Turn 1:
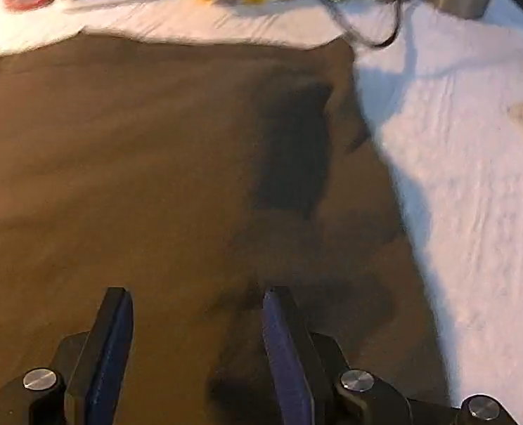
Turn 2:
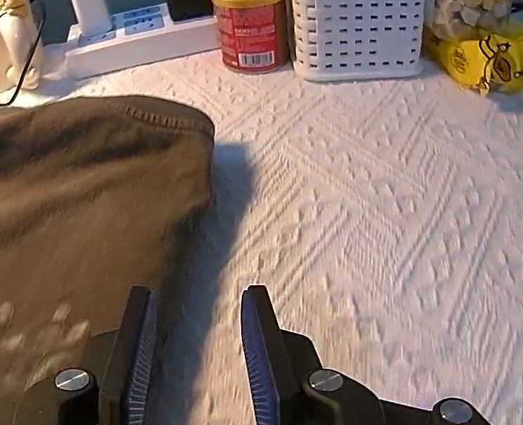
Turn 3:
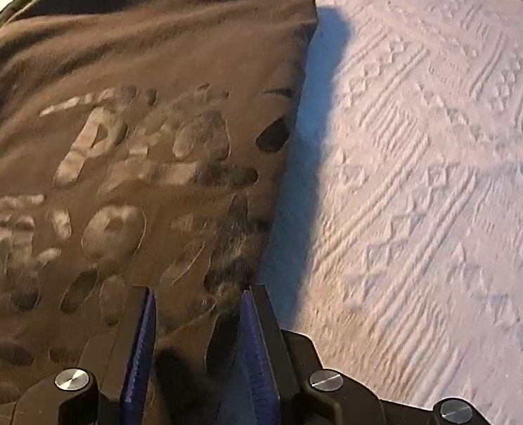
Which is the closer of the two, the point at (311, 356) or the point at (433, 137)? The point at (311, 356).
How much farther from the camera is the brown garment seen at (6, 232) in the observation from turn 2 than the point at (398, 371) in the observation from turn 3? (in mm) 62 millimeters.
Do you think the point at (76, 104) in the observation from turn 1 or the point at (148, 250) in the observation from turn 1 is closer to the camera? The point at (148, 250) in the observation from turn 1.
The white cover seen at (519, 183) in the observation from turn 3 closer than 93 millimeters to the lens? No.
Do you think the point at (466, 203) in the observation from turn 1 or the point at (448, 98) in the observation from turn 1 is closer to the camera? The point at (466, 203) in the observation from turn 1.
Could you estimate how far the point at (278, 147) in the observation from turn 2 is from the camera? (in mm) 256 millimeters.
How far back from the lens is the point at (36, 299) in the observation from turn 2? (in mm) 182 millimeters.
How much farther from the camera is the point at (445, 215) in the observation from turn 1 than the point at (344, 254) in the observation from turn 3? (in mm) 40 millimeters.
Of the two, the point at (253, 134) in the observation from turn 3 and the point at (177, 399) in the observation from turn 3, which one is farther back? The point at (253, 134) in the observation from turn 3.
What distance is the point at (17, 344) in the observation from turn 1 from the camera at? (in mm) 141 millimeters.
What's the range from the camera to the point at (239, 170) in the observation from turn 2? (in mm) 244 millimeters.
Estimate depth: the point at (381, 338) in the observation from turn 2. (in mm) 173 millimeters.
